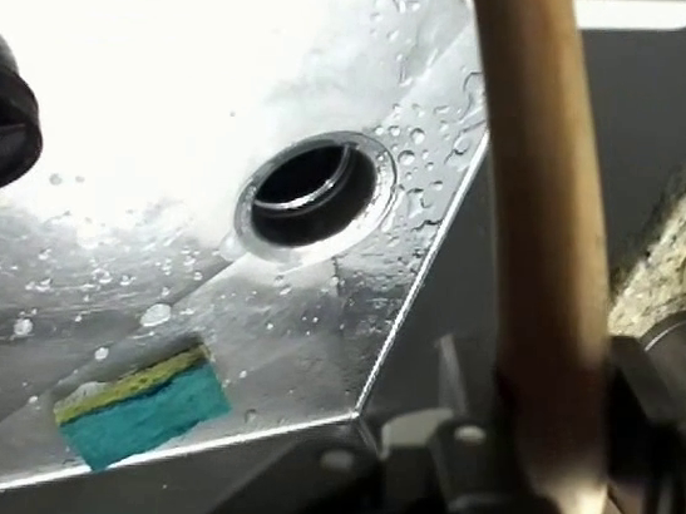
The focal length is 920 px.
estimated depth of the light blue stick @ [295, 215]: no light blue stick visible
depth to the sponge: 66.4 centimetres
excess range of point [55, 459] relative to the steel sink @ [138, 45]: 21.7 centimetres
